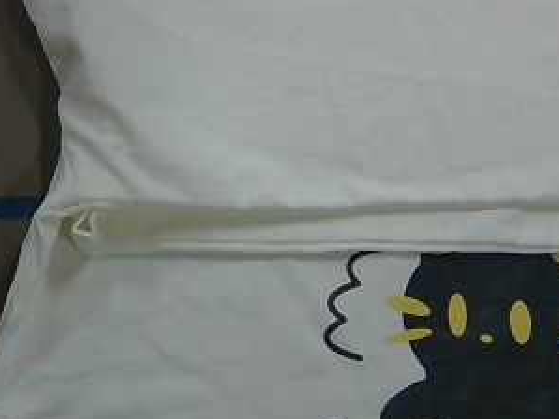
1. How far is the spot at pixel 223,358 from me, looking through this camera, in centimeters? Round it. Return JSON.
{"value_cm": 38}
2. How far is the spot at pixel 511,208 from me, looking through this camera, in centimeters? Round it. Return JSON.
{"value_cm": 43}
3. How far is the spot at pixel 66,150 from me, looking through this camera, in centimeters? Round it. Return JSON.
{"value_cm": 39}
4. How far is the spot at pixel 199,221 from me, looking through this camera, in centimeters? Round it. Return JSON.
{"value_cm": 39}
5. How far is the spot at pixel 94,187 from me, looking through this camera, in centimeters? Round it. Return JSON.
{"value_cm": 39}
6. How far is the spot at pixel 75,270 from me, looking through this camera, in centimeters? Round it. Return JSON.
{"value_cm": 38}
